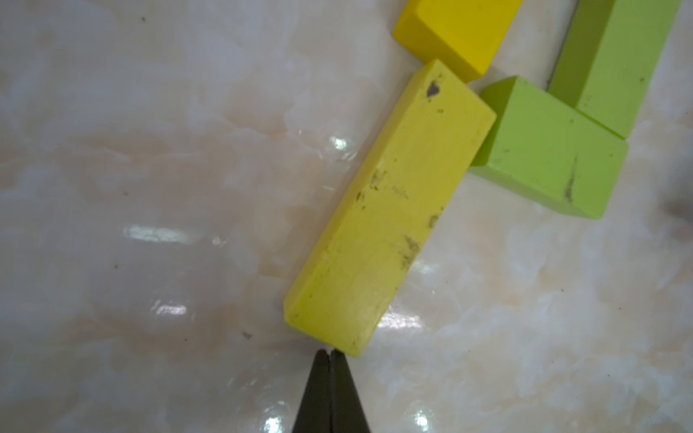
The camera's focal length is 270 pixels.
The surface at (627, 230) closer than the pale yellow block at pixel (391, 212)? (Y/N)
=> N
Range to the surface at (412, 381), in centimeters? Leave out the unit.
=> 11.6
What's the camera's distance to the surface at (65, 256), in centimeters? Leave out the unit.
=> 7.3
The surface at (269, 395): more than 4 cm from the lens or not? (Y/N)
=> Y
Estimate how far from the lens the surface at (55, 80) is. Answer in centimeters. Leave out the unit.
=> 6.7
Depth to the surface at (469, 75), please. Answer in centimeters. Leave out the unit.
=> 8.9
